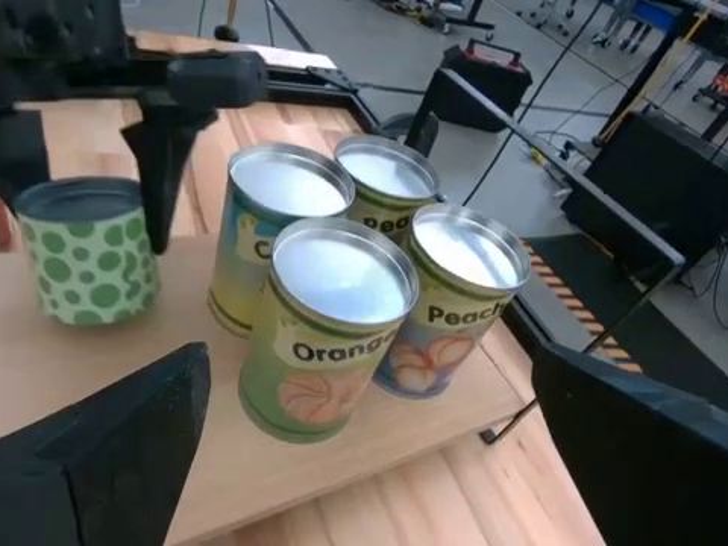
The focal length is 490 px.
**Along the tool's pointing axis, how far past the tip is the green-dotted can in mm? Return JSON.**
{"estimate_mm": 118}

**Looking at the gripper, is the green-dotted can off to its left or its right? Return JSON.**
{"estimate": "left"}

